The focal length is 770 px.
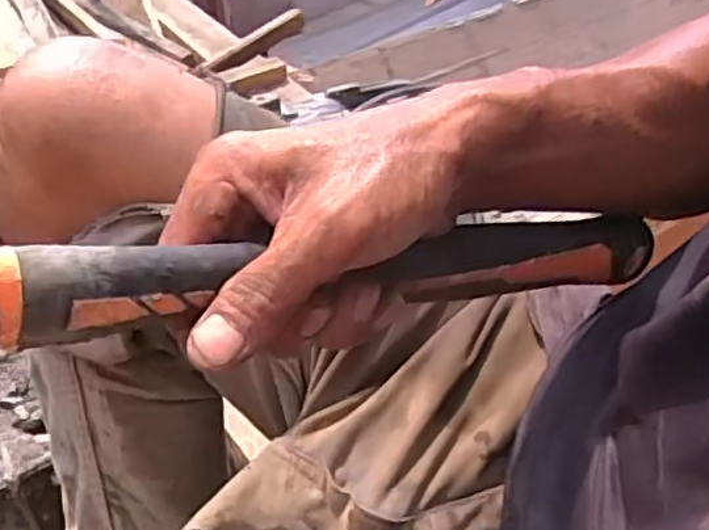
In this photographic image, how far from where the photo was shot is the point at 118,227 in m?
0.379

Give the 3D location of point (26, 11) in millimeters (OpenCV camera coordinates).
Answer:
(-482, -373, 1120)

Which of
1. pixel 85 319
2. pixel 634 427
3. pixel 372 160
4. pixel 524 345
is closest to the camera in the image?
pixel 85 319

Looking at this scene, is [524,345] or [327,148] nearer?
[327,148]

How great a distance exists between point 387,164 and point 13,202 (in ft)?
0.717

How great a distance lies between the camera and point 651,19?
1.422 metres

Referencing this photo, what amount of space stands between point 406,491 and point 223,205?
0.197 m

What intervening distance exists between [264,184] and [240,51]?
792 mm

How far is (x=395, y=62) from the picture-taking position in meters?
1.221

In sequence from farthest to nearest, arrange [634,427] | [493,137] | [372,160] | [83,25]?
1. [83,25]
2. [634,427]
3. [493,137]
4. [372,160]

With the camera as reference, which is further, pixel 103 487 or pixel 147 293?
pixel 103 487

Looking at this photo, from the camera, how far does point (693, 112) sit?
0.366 meters

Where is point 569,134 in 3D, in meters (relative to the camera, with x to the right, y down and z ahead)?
(0.091, -0.055, 0.335)

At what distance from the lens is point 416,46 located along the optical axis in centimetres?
123.3

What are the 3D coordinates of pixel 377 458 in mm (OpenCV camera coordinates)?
(12, 102, 403)

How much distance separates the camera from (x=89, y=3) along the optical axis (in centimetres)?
114.4

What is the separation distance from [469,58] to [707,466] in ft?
3.464

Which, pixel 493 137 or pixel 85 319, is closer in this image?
pixel 85 319

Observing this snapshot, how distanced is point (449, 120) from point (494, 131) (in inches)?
0.90

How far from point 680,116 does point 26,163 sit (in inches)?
12.28

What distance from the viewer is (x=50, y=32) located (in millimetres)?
1108

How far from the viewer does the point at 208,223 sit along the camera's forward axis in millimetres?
276

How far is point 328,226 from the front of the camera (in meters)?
0.255
